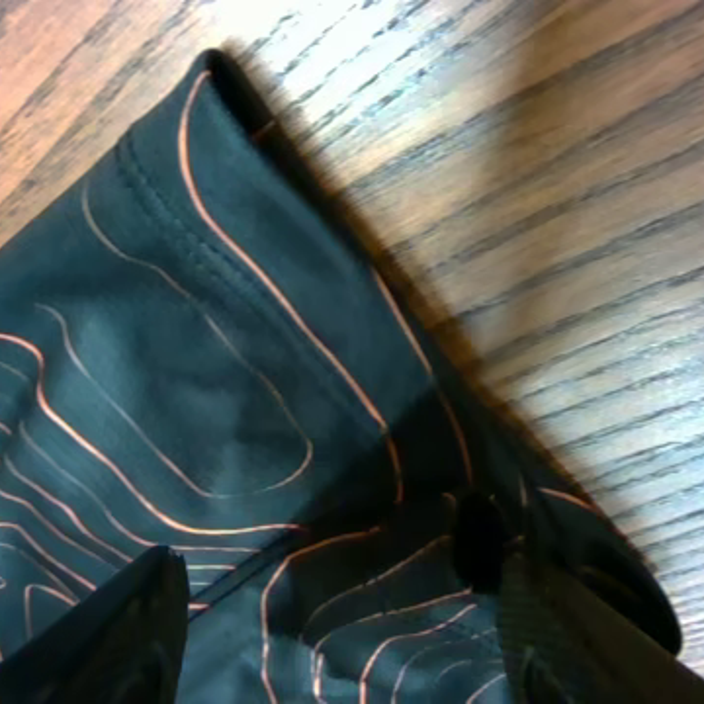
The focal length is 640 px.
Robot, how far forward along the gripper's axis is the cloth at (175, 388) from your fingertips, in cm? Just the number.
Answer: 3.2
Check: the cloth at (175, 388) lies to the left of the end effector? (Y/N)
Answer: Y.
